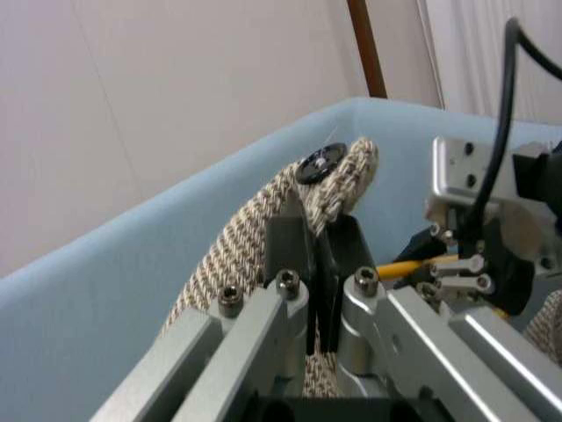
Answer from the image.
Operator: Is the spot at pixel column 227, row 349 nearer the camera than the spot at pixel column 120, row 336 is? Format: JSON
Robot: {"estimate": true}
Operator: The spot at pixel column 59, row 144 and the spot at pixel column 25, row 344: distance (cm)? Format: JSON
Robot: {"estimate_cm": 31.9}
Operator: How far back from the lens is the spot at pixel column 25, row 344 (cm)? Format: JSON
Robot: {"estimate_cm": 52.8}
